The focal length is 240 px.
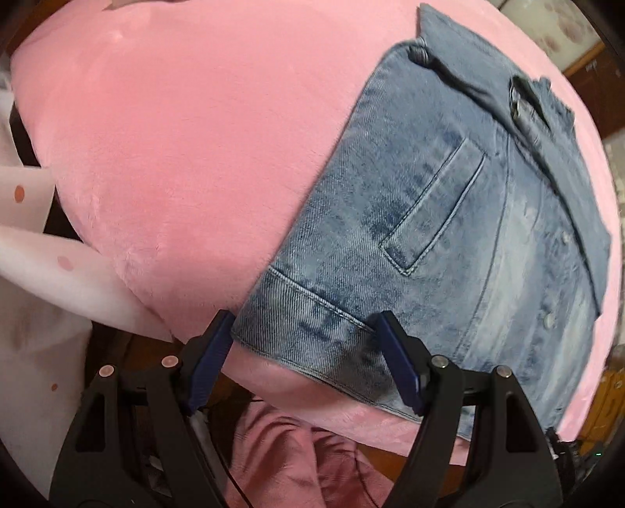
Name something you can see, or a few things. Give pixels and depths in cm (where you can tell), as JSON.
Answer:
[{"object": "denim jacket", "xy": [449, 242], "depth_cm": 13.5}, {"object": "slanted pocket", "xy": [434, 207], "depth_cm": 13.6}, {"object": "pink blanket", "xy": [176, 156], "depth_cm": 12.3}, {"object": "buttons", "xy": [549, 321]}]

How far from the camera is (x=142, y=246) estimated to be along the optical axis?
0.114 m

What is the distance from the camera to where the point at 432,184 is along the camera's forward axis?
0.138m

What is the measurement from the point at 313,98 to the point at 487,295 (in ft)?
0.612

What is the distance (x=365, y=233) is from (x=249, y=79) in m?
0.137

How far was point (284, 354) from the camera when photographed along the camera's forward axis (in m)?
0.114

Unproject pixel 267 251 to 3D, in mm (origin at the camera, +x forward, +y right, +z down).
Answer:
(124, -22, -2)

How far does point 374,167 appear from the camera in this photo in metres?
0.135

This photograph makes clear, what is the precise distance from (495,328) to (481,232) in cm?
7.4

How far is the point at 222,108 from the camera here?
0.131 metres

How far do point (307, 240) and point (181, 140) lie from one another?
0.341ft

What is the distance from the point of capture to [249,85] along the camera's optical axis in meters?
0.136

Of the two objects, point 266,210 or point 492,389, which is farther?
point 266,210

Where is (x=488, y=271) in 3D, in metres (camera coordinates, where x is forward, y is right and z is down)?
(0.140, 0.130, 0.012)

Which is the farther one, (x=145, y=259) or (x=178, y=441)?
(x=145, y=259)

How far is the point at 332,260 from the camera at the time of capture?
0.403ft

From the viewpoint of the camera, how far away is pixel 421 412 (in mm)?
63
